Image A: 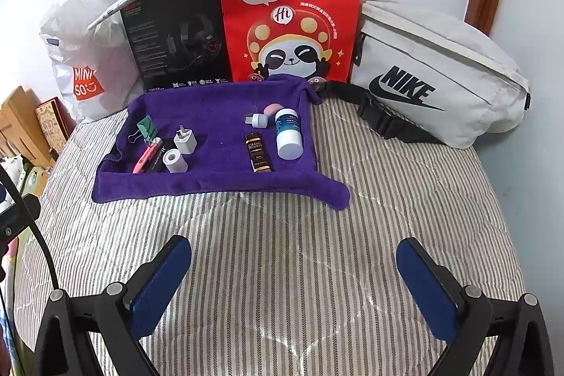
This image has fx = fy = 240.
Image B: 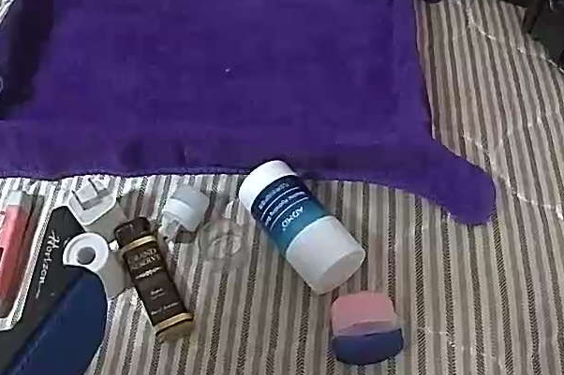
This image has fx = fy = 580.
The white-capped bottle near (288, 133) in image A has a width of 34 mm.
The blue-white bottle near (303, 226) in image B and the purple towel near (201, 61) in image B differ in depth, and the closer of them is the blue-white bottle.
